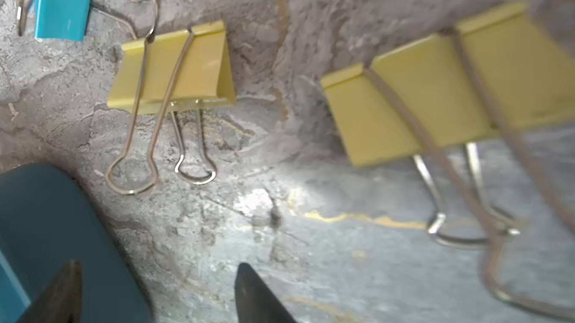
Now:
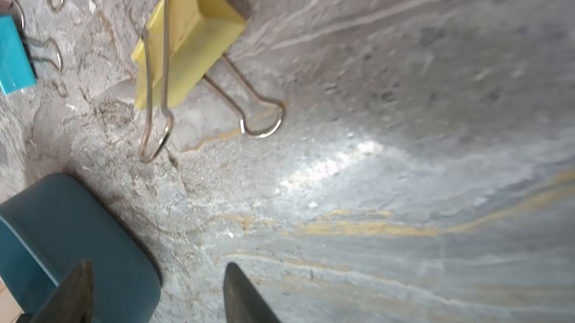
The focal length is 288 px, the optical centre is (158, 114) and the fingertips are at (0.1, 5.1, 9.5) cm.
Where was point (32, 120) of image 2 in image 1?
[34, 81]
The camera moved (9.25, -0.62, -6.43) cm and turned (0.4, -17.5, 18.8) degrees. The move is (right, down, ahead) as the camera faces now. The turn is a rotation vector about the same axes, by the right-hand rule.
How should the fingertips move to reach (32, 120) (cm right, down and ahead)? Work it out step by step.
In image 1: (34, 81)
Lens distortion: small
With the camera's turn undone = (34, 81) rotated by (-0.4, 17.5, -18.8) degrees = (124, 110)
Disparity in x = 124 - 32 = 92 px
Pixels from centre = 124 - 158 = -34 px
Depth = (focal length * move right - pixels from centre * move ahead) / disparity = (288 * 9.25 - (-34) * (-6.43)) / 92 = (2664 - 218.62) / 92 = 2445.38 / 92 = 26.6 cm
Right of the camera = (x - centre x) * depth / focal length = (32 - 158) * 26.6 / 288 = -11.6 cm
Down from the camera = (y - centre y) * depth / focal length = (120 - 114) * 26.6 / 288 = 0.6 cm
From the fingertips = (right, down, depth) - fingertips = (-11.6, 0.6, 26.6) - (0.1, 5.1, 9.5) = (-11.7, -4.5, 17.1) cm
Would the fingertips close on that exact spot? no
